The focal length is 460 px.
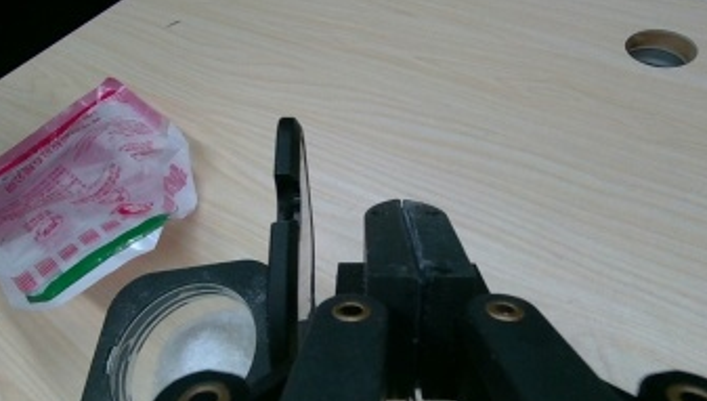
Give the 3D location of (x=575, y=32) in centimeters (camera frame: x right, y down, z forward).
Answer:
(18.8, -14.2, 38.3)

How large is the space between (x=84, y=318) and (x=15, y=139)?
0.22 m

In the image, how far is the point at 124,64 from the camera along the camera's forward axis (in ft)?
1.50

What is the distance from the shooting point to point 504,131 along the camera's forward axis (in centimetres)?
32.6

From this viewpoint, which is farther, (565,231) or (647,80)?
(647,80)

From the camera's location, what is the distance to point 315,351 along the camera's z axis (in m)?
0.06

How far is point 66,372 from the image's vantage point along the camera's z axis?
0.26 m

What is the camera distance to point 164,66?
0.45 meters

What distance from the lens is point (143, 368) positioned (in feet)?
0.60

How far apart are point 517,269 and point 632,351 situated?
2.70 inches

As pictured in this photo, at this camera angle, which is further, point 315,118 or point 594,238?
point 315,118

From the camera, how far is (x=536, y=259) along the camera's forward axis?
260mm

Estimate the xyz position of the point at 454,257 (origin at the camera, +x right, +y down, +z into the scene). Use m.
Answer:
(0.019, 0.011, 0.086)

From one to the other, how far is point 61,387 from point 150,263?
3.32 inches

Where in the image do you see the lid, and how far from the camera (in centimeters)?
(288, 187), 8.9 centimeters

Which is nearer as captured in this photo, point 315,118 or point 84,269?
point 84,269

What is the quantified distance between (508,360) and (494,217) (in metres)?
0.23

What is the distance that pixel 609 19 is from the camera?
387 mm
